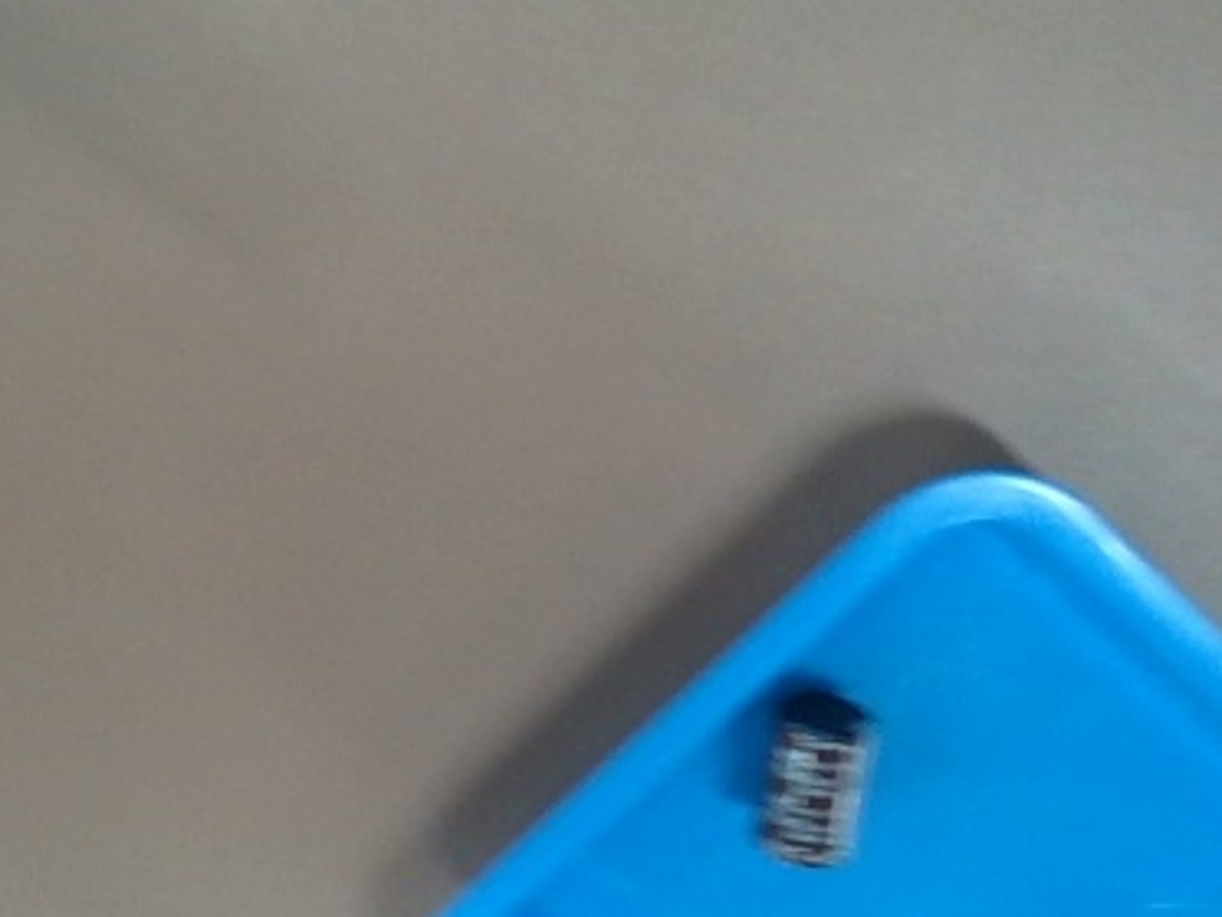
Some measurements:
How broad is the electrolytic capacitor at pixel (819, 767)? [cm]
2.8 cm
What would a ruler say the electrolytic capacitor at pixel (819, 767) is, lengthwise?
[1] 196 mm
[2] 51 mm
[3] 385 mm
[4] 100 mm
2
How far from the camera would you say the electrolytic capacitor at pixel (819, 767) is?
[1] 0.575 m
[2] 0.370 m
2
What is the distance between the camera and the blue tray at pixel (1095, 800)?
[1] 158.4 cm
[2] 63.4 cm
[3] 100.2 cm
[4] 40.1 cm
4
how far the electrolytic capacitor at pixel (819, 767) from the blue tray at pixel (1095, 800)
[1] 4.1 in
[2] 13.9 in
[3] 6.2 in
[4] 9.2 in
1
